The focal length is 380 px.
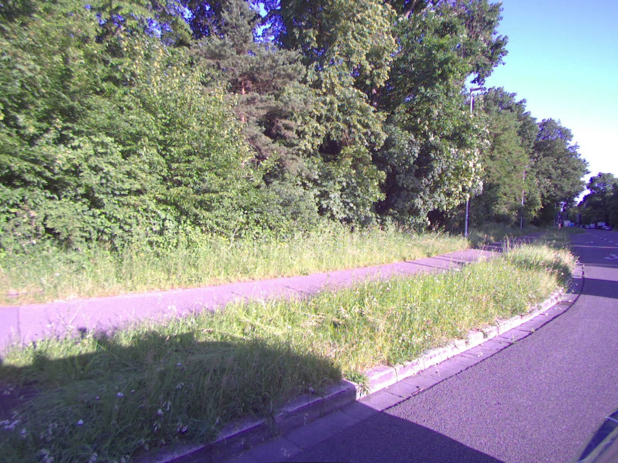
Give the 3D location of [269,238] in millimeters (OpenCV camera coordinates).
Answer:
(-1122, 194, 10727)

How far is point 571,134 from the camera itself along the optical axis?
6574 centimetres

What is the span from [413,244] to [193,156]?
9.15 metres

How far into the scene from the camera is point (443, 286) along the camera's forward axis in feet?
20.9

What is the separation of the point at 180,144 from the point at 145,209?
175cm

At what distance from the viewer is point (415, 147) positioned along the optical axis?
16.7 meters

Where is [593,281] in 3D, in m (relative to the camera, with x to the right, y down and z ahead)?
(7.64, 1.29, 10.31)

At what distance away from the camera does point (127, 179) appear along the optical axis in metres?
7.88

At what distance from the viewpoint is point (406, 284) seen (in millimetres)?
6121

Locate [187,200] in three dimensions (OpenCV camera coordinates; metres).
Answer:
(-2.94, -0.71, 9.28)

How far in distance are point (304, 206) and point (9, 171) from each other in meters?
8.61

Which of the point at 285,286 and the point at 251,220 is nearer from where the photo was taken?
the point at 285,286

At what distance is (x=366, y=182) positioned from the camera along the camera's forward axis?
15033 mm

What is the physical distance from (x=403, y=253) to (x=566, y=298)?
5.46 metres

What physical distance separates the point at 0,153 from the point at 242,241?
16.8ft

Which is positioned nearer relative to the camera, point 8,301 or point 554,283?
point 8,301

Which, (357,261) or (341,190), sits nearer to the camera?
(357,261)

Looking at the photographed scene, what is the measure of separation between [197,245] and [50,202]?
291 cm

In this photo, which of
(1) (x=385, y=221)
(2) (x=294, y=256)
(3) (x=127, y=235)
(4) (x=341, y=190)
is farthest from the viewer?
(1) (x=385, y=221)

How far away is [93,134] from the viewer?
7.77 meters

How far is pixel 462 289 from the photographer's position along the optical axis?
6.66m

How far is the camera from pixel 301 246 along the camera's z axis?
1054 centimetres

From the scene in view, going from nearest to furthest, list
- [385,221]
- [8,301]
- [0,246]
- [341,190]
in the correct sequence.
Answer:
[8,301]
[0,246]
[341,190]
[385,221]
